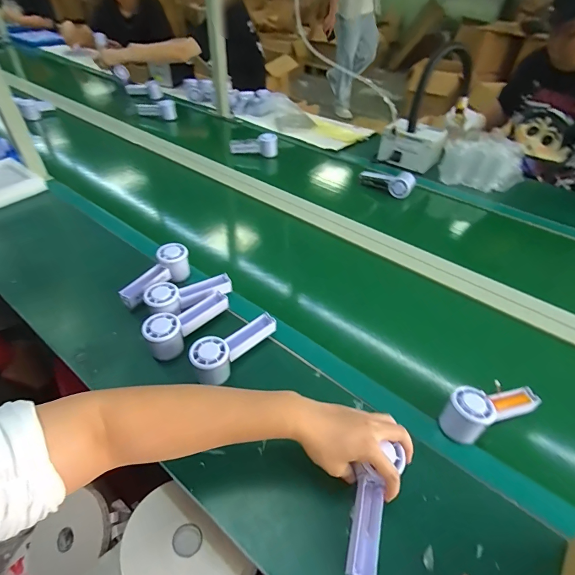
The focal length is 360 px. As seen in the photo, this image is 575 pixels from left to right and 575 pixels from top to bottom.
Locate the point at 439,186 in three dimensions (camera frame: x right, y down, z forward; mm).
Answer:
(476, -317, 1137)

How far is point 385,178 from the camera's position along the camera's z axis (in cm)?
108.3

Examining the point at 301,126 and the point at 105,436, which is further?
the point at 301,126

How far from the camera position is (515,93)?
4.313 feet

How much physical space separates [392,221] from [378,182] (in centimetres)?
32.9

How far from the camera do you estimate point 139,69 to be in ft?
5.465

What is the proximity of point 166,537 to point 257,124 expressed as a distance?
4.808 ft

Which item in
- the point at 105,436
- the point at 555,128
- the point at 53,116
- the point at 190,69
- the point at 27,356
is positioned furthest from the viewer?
the point at 190,69

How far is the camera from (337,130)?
1441 mm

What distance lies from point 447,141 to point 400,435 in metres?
1.018

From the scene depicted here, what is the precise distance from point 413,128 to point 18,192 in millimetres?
1140

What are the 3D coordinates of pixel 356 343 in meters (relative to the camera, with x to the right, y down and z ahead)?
(0.273, 0.219, 1.427)

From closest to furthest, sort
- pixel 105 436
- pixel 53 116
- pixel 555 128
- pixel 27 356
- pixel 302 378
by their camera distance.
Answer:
pixel 105 436, pixel 302 378, pixel 27 356, pixel 555 128, pixel 53 116

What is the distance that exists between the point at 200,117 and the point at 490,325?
4.929ft

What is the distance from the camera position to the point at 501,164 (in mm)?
1039

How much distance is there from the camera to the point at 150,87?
172.9 cm

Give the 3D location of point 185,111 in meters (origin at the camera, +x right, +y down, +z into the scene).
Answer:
(-0.472, -0.813, 1.681)

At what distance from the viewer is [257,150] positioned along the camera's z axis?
123.0 centimetres

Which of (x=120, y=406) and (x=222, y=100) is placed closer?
(x=120, y=406)

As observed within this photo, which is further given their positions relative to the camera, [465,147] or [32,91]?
[32,91]

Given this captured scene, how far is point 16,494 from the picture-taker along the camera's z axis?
28.8 cm

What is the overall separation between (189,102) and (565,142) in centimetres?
147.7

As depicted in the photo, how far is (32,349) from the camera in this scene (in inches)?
42.76
